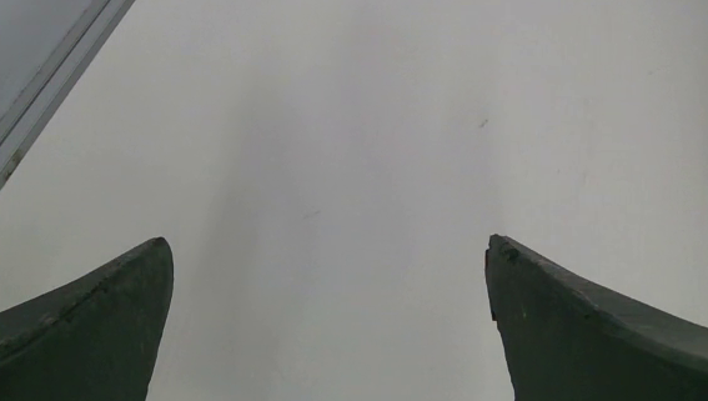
Kindly provide the distance between the surface at (187, 103) and the surface at (433, 99). I need it in inches. Answer in a sentence. Answer: Going straight from the surface at (187, 103) to the surface at (433, 99) covers 5.7 inches.
Tell me the distance from the viewpoint to the surface at (327, 364). I need it in inches. Tell me briefly. Answer: The scene depth at the surface at (327, 364) is 9.2 inches.
distance from camera to the surface at (110, 105), in inches? Answer in a sentence. Answer: The camera sees the surface at (110, 105) at a depth of 12.0 inches.
does the surface at (186, 64) sit further than 20 inches away from the lens
True or false? Answer: False.
Find the real distance, not the image one, between the surface at (546, 14) and the surface at (309, 160). I need it in inches. Answer in a sentence. Answer: From the surface at (546, 14) to the surface at (309, 160) it is 8.0 inches.
Compute the depth of the surface at (546, 14) in camera coordinates. I need it in inches. Answer in a sentence. Answer: The estimated depth of the surface at (546, 14) from the camera is 14.5 inches.
Say the depth of the surface at (433, 99). I need it in inches. Answer in a sentence. Answer: Relative to the camera, the surface at (433, 99) sits at a depth of 12.6 inches.
